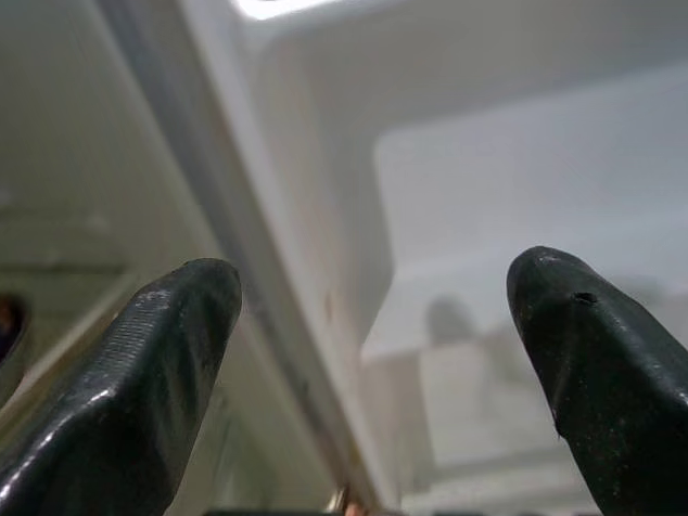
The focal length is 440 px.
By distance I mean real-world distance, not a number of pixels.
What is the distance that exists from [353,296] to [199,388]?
0.708 feet

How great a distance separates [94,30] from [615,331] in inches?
9.92

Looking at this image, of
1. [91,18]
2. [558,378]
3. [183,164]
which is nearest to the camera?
[558,378]

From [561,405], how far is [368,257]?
22.5 cm

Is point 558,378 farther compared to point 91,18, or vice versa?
point 91,18

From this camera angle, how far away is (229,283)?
96mm

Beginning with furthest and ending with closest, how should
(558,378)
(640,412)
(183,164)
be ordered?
1. (183,164)
2. (558,378)
3. (640,412)

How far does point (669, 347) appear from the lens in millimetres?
63

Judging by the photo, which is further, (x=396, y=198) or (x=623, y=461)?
(x=396, y=198)

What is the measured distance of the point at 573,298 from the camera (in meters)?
0.075

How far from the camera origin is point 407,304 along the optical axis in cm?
29.2

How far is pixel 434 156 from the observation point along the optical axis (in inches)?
10.34

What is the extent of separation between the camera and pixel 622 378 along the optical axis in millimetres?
64

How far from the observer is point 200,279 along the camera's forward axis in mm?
83

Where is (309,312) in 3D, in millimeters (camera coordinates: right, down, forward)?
(-20, 31, 251)

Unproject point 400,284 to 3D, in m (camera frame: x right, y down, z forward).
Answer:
(0.039, 0.018, 0.306)

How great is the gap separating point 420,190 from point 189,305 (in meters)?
0.220

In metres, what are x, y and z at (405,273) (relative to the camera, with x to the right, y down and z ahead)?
(0.042, 0.011, 0.309)

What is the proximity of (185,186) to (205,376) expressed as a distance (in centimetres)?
21.6

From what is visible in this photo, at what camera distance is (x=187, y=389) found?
7.4 cm

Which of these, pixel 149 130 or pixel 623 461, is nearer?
pixel 623 461

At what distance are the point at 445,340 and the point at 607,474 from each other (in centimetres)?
19.8

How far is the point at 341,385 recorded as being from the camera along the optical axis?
28.3 centimetres
